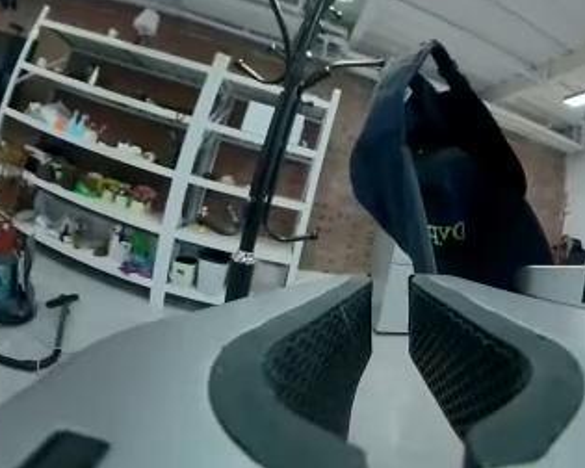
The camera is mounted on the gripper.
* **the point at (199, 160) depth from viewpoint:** 105.5 in.
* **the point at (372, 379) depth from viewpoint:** 73.9 in.
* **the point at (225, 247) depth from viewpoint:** 89.3 in.
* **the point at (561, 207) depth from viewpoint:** 120.8 in.
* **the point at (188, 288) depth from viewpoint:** 91.6 in.
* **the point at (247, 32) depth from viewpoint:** 97.4 in.
